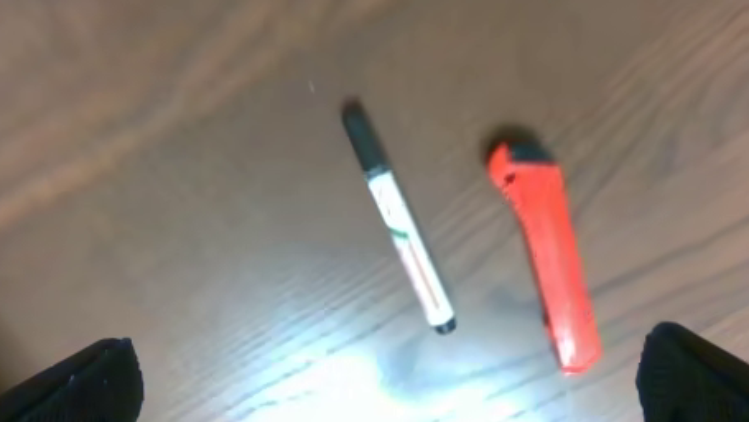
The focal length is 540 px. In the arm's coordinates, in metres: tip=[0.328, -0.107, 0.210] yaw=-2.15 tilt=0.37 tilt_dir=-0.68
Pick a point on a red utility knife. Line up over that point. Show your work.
Red utility knife: at (521, 167)
Where the gripper would land: (359, 219)
Gap right in the image ~ 0.091 m
Gap up in the image ~ 0.033 m
Image right, in the arm's axes = (cos(yaw), sin(yaw)) = (cos(-2.15), sin(-2.15)) = (-0.547, -0.837)
Image up, in the arm's axes = (-sin(yaw), cos(yaw)) = (0.837, -0.547)
Move = gap right * image right + gap up * image up = 0.091 * (-0.547, -0.837) + 0.033 * (0.837, -0.547) = (-0.022, -0.094) m
New position = tip + move = (0.328, -0.107) + (-0.022, -0.094) = (0.306, -0.201) m
Distance to move = sqrt((-0.022)**2 + (-0.094)**2) = 0.097 m
Already lined up (within 0.02 m)? 0.097 >= 0.02, so no
